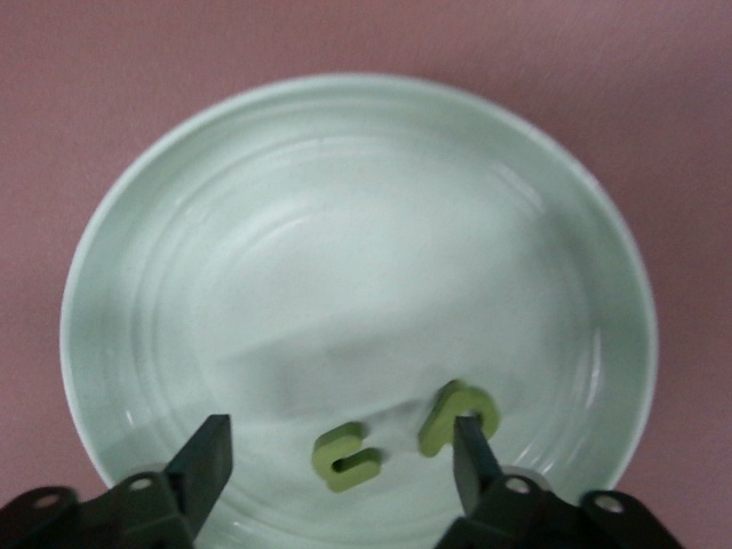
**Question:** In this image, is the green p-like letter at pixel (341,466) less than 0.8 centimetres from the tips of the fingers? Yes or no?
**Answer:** no

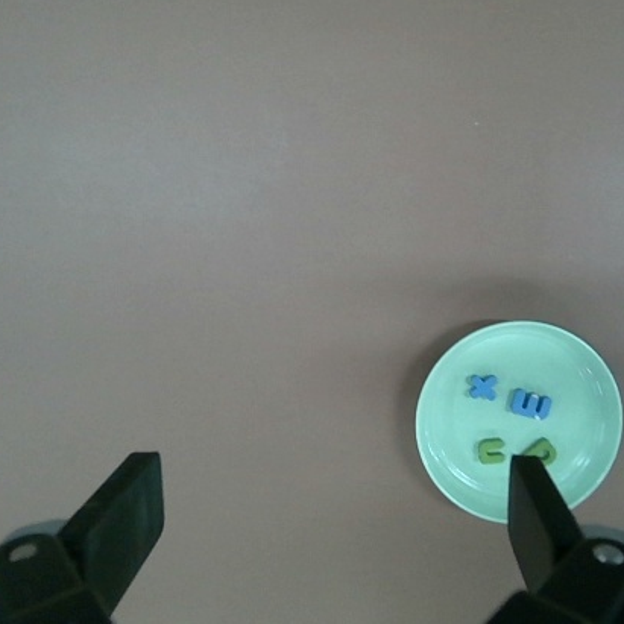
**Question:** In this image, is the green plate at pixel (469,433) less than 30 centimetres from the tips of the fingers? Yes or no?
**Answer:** no

